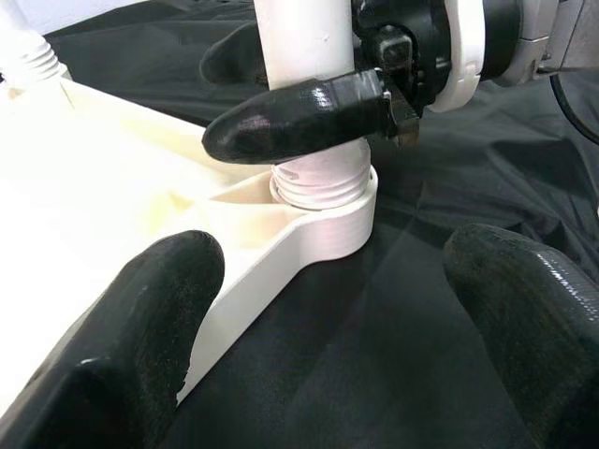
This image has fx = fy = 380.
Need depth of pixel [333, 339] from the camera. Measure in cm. 19.6 centimetres
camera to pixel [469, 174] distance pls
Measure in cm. 27.0 centimetres
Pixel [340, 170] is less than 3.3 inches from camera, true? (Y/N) N
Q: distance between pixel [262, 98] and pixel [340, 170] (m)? 0.062 metres
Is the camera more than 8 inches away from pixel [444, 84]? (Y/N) N
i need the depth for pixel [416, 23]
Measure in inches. 5.6 inches
